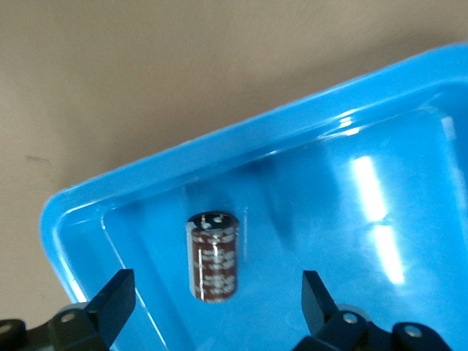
tool-frame move to the tray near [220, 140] (cm; count right and up and forward as positive):
[+0, +8, -2]
move to the brown electrolytic capacitor in tool frame (cm; use signs: + is right and up and forward):
[+0, +2, +0]
